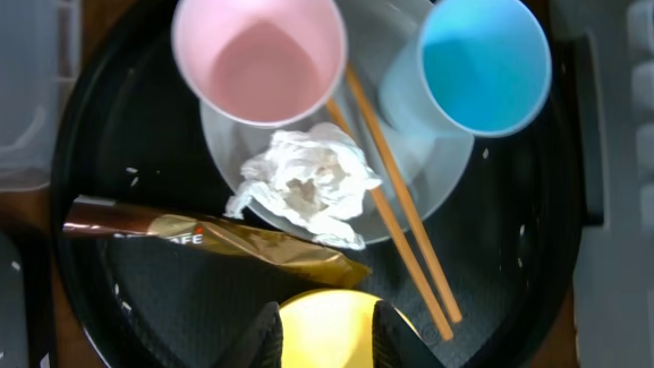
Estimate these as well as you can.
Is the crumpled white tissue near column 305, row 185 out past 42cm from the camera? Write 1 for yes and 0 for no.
0

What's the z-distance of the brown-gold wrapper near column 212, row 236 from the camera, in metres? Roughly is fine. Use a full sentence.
From where the picture was taken, the brown-gold wrapper near column 212, row 236 is about 0.23m away.

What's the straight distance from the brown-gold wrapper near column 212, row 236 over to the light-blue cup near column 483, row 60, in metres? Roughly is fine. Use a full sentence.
The segment joining the brown-gold wrapper near column 212, row 236 and the light-blue cup near column 483, row 60 has a length of 0.20m.

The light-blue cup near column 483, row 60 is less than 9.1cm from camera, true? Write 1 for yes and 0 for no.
0

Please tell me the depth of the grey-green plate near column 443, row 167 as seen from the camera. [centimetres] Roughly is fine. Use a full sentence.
From the lens, the grey-green plate near column 443, row 167 is about 27cm away.

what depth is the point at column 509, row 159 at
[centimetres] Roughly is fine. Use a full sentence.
The distance from the camera to the point at column 509, row 159 is 29cm.

